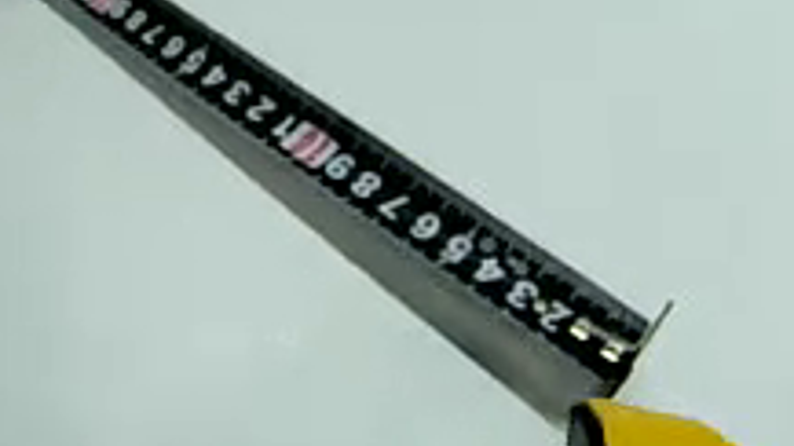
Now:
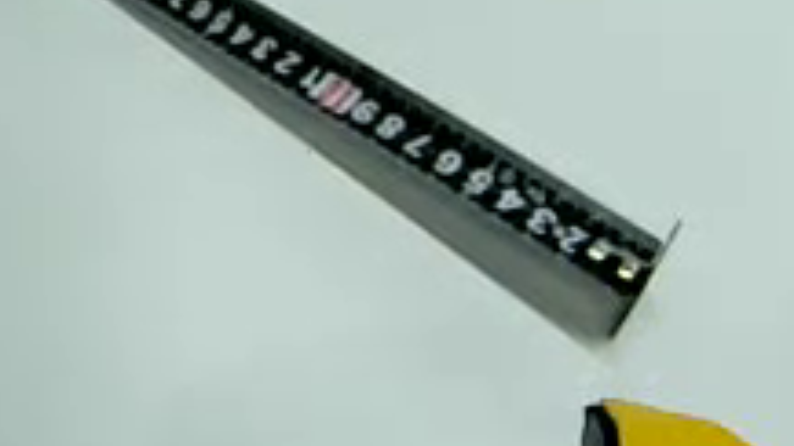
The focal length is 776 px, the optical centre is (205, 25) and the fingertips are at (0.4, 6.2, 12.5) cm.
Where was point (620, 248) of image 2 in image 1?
[605, 328]
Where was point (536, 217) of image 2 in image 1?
[516, 290]
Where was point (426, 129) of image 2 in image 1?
[403, 189]
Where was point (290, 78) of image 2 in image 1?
[263, 126]
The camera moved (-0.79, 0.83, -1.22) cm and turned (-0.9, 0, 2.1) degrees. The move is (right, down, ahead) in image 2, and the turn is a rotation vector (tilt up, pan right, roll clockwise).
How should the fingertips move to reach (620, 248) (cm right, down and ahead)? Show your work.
Same point in image 1: (605, 328)
Lens distortion: too large to triangulate
Estimated depth ≈ 16.3 cm
Right of the camera ≈ 10.1 cm
Down from the camera ≈ 5.4 cm
Offset = (right, down, depth) − fingertips = (10.1, 5.4, 16.3) − (0.4, 6.2, 12.5) = (9.7, -0.8, 3.8) cm
Between the fingers? no
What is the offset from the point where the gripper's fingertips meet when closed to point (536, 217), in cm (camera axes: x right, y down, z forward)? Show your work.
Same point in image 1: (516, 290)
Lens distortion: too large to triangulate
Estimated depth ≈ 17.4 cm
Right of the camera ≈ 8.1 cm
Down from the camera ≈ 4.7 cm
Offset = (right, down, depth) − fingertips = (8.1, 4.7, 17.4) − (0.4, 6.2, 12.5) = (7.7, -1.5, 4.9) cm
Between the fingers? no
